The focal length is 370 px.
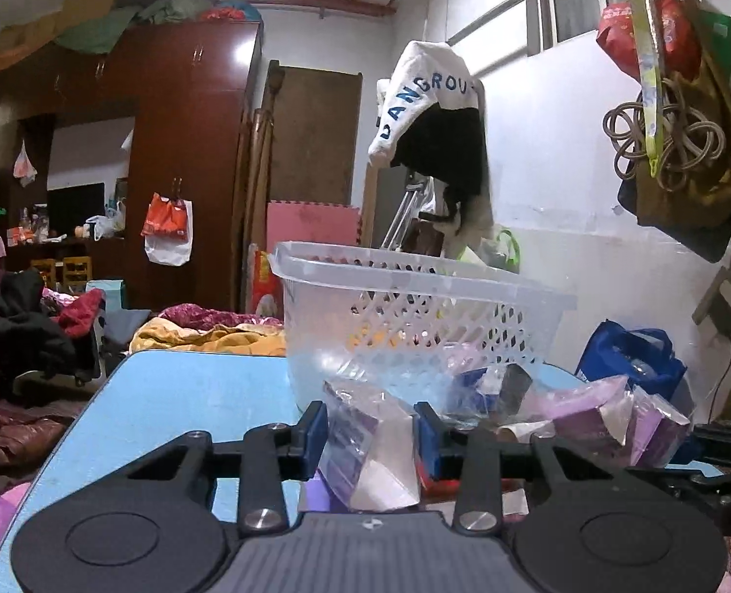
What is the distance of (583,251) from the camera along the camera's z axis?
89.9 cm

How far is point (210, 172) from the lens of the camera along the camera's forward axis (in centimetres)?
216.3

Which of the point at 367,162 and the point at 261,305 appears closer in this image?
the point at 261,305

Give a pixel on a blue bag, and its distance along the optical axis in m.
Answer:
(633, 353), 0.679 m

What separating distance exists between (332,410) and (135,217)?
2559 mm

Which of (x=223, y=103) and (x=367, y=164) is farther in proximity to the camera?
(x=367, y=164)

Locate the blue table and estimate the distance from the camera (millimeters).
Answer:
(183, 387), 299 millimeters

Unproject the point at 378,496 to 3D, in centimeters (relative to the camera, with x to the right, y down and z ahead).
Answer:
(0.5, 7.8, 12.8)

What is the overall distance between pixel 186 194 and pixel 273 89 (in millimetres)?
1181

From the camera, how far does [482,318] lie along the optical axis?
0.942 feet

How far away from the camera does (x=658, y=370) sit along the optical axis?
1.981 ft

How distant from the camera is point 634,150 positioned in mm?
519

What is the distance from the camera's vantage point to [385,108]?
4.102 feet

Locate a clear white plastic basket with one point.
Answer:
[418,314]

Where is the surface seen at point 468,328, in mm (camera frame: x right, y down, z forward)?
(83, 25, 287)

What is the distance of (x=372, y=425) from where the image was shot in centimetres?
13.0

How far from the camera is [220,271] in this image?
91.17 inches

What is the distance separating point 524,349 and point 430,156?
3.856ft

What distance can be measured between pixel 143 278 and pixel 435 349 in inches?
97.33

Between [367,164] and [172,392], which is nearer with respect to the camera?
[172,392]
